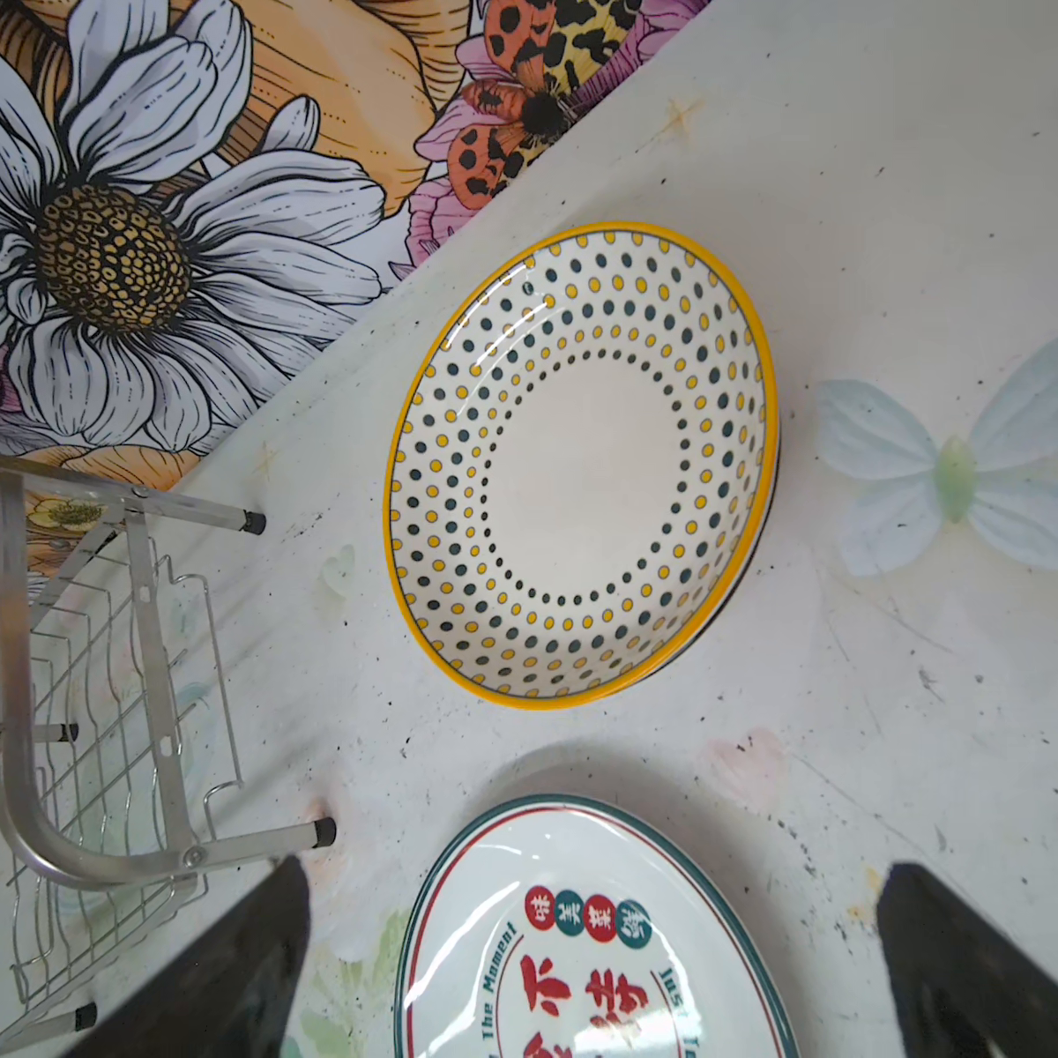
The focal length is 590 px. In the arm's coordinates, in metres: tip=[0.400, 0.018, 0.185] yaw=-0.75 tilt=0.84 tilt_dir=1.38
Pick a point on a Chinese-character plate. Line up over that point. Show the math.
Chinese-character plate: pixel (590, 933)
Where the gripper would land: (808, 773)
Gap right in the picture ~ -0.101 m
Gap up in the picture ~ -0.069 m
Picture right, in the arm's axes = (cos(yaw), sin(yaw)) = (cos(-0.75), sin(-0.75)) = (0.732, -0.682)
Picture up, in the arm's axes = (-sin(yaw), cos(yaw)) = (0.682, 0.732)
Move = gap right * picture right + gap up * picture up = -0.101 * (0.732, -0.682) + (-0.069) * (0.682, 0.732) = (-0.121, 0.018) m
Target = tip + move = (0.400, 0.018) + (-0.121, 0.018) = (0.279, 0.036) m
Distance to move = sqrt((-0.121)**2 + 0.018**2) = 0.122 m
Already lined up (within 0.02 m)? 0.122 >= 0.02, so no
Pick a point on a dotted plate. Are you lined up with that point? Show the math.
Dotted plate: pixel (581, 463)
Where the gripper would land: (808, 773)
Gap right in the picture ~ -0.089 m
Gap up in the picture ~ 0.133 m
Picture right, in the arm's axes = (cos(yaw), sin(yaw)) = (cos(-0.75), sin(-0.75)) = (0.732, -0.682)
Picture up, in the arm's axes = (-sin(yaw), cos(yaw)) = (0.682, 0.732)
Move = gap right * picture right + gap up * picture up = -0.089 * (0.732, -0.682) + 0.133 * (0.682, 0.732) = (0.026, 0.158) m
Target = tip + move = (0.400, 0.018) + (0.026, 0.158) = (0.426, 0.176) m
Distance to move = sqrt(0.026**2 + 0.158**2) = 0.160 m
Lined up (within 0.02 m)? 0.160 >= 0.02, so no
